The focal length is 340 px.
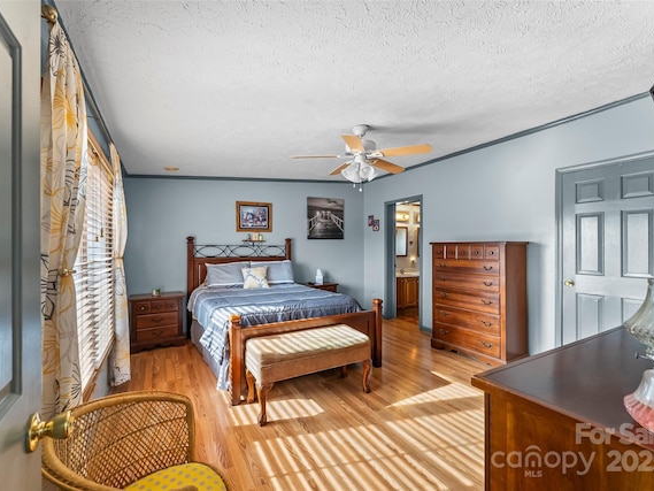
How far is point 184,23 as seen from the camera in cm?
175

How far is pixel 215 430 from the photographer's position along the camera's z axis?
7.97 ft

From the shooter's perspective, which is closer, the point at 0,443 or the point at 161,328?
the point at 0,443

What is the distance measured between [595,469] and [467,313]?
312cm

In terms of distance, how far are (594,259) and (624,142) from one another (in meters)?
1.02

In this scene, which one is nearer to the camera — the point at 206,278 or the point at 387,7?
the point at 387,7

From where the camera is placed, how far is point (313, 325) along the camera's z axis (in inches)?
131

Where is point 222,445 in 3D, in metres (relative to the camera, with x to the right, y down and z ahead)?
(-0.70, 1.34, 2.25)

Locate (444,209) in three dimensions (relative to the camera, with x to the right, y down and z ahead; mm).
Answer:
(1624, -493, 4675)

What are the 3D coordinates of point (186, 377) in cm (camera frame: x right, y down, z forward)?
(-142, 134, 341)

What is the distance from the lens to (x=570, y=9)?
1.71m

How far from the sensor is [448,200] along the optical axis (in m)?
4.60

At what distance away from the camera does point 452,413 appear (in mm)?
2646

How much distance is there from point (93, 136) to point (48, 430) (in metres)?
2.43

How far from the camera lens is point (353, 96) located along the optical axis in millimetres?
2602

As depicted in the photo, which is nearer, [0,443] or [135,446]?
[0,443]

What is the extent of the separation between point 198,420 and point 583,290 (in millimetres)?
3538

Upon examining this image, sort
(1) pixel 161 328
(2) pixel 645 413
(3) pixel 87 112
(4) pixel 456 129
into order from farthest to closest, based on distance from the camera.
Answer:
(1) pixel 161 328, (4) pixel 456 129, (3) pixel 87 112, (2) pixel 645 413

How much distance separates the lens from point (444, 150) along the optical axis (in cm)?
425

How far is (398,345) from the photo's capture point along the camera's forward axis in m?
4.38

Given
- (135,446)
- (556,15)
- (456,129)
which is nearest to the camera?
(135,446)

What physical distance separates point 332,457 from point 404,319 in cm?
394

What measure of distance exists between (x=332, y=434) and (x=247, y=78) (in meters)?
2.55
